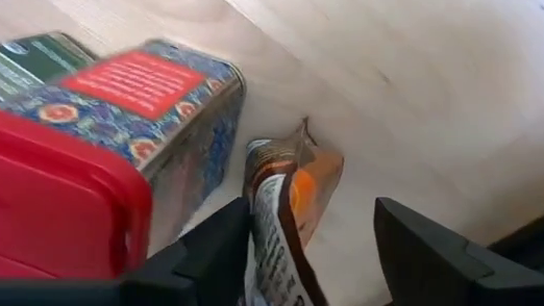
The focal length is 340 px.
<question>delta depth the spot at pixel 349,16 vs the spot at pixel 43,176?</question>
<answer>about 4.2 cm</answer>
<question>Would you say the spot at pixel 261,193 lies more than 20 cm from where the camera is?</question>
<answer>no</answer>
<question>How far is the spot at pixel 156,100 from where the picture was taken?</question>
<answer>about 9.6 cm</answer>
<question>the camera and the spot at pixel 329,288 more than 30 cm apart?</question>
<answer>no</answer>
<question>depth of the spot at pixel 109,255</question>
<answer>about 8.0 cm</answer>
<question>If I'm looking through this camera, how far away is the spot at pixel 149,238?</question>
<answer>about 8.5 cm</answer>
